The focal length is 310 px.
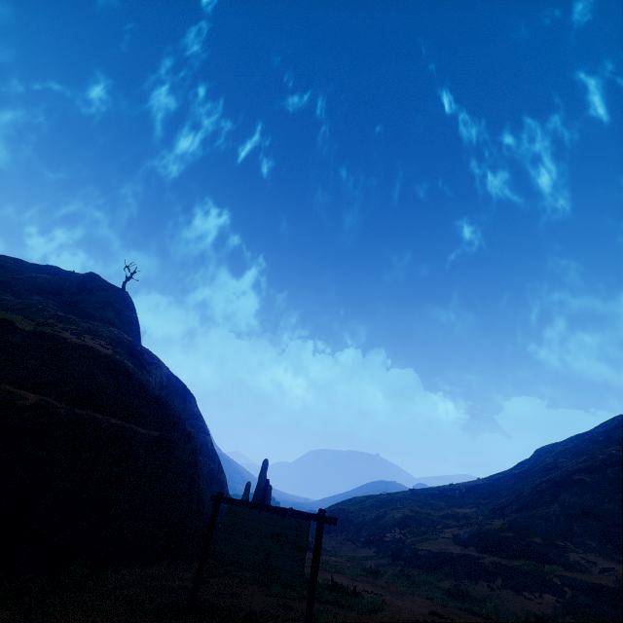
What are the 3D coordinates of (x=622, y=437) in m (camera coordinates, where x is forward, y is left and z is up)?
(30.42, -30.37, -12.31)

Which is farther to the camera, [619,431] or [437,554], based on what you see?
[619,431]

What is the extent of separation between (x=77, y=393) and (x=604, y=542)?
27.3 m

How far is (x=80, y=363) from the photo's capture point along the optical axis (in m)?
12.9

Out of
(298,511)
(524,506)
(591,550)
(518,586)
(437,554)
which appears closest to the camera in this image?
(298,511)

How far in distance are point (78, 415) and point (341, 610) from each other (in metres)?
9.83

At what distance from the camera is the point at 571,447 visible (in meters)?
34.4

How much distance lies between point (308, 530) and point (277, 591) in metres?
4.74

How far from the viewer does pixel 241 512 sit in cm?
762

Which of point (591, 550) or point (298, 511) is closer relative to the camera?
point (298, 511)

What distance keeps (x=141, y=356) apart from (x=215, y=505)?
2006 cm

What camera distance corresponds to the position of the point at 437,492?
1577 inches

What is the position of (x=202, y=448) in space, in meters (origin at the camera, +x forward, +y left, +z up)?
(31.42, 10.95, -13.80)

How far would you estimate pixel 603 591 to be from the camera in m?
12.9

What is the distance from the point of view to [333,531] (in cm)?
3266

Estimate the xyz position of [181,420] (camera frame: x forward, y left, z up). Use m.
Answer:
(14.67, 6.12, -5.11)

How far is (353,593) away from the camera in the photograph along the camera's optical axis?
36.0 ft

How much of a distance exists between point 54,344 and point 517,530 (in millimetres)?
28115

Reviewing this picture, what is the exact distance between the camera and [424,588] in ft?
48.8

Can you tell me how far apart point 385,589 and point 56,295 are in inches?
1390

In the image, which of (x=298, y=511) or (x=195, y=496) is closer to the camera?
(x=298, y=511)

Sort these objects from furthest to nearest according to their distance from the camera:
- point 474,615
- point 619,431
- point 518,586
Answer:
1. point 619,431
2. point 518,586
3. point 474,615

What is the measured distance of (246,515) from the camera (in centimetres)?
754
